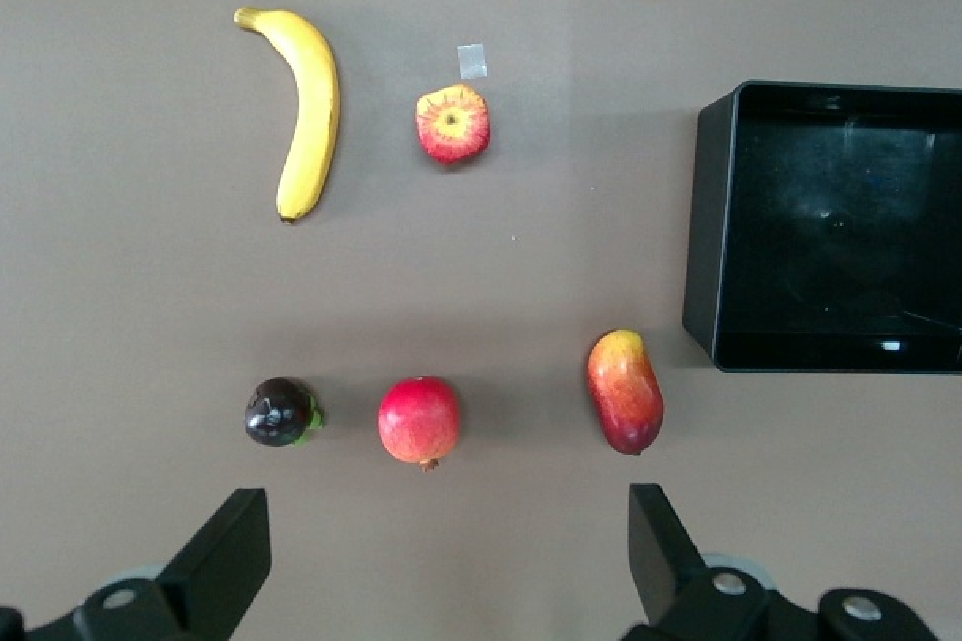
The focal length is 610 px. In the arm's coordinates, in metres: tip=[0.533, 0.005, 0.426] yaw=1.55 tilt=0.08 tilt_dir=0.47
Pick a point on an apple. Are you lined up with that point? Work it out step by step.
Apple: pixel (452, 119)
Where the gripper would land: (464, 264)
Error right in the picture ≈ -0.007 m
Error up in the picture ≈ 0.132 m
Picture right, in the arm's axes = (cos(yaw), sin(yaw)) = (cos(1.55), sin(1.55)) = (0.021, 1.000)
Picture up, in the arm's axes = (-sin(yaw), cos(yaw)) = (-1.000, 0.021)
Move = error right × picture right + error up × picture up = -0.007 × (0.021, 1.000) + 0.132 × (-1.000, 0.021) = (-0.132, -0.004) m
Goal = tip + move = (0.533, 0.005) + (-0.132, -0.004) = (0.401, 0.001) m
Length of the move = √((-0.132)² + (-0.004)²) = 0.132 m
Lined up (within 0.02 m)? 0.132 ≥ 0.02, so no
